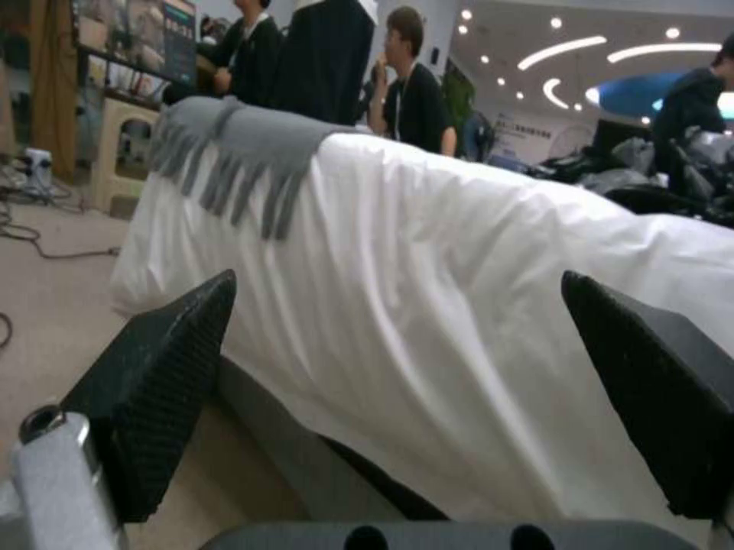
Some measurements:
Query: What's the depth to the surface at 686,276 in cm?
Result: That's 28.8cm.
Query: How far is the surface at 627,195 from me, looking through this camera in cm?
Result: It's roughly 48.9cm from the lens.
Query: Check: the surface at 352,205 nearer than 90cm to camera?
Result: yes
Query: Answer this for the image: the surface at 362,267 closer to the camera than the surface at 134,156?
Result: yes
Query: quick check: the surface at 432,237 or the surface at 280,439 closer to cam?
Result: The surface at 432,237 is closer.
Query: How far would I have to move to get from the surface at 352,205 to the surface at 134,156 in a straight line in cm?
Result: Looks like 182.5cm.
